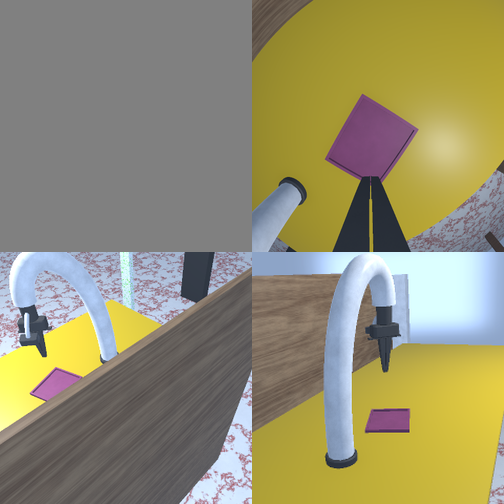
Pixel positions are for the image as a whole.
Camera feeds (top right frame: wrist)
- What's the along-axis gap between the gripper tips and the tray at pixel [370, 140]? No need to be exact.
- That'd be 173 millimetres.
